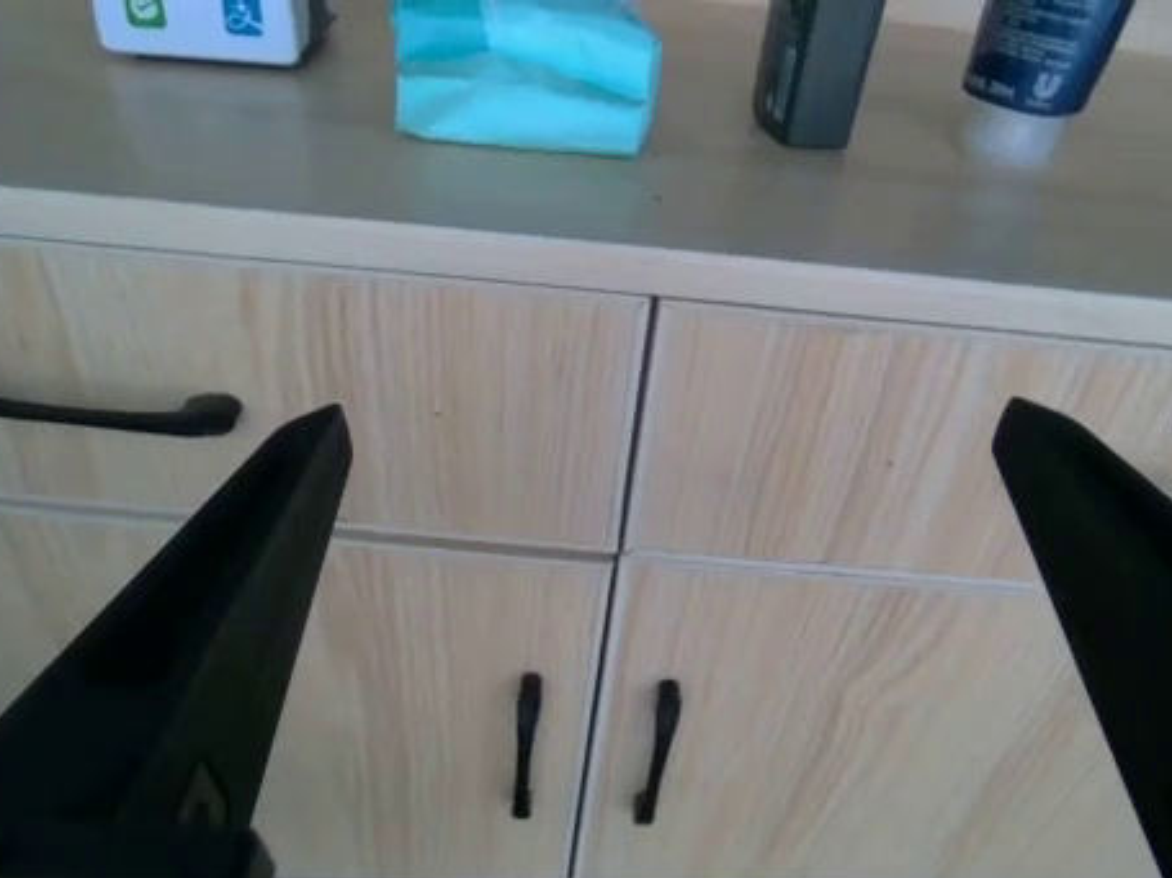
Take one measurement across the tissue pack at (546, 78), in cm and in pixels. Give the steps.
Real span ≈ 10.5 cm
Edge pixels: (397, 78), (658, 78)
Span in pixels = 658 - 397 = 261 px
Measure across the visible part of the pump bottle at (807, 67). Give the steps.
Real span ≈ 5.3 cm
Edge pixels: (760, 57), (863, 80)
Span in pixels = √((863 - 760)² + (80 - 57)²) = 106 px
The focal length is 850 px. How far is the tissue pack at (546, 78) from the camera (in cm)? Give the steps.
Distance from the camera = focal length · real span / span in pixels = 850 · 10.5 / 261 = 34.2 cm
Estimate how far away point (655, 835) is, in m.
0.558
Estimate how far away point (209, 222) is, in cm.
29.6
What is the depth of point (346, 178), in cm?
32.3
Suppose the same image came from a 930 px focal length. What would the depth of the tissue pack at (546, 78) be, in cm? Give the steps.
Distance from the camera = focal length · real span / span in pixels = 930 · 10.5 / 261 = 37.4 cm
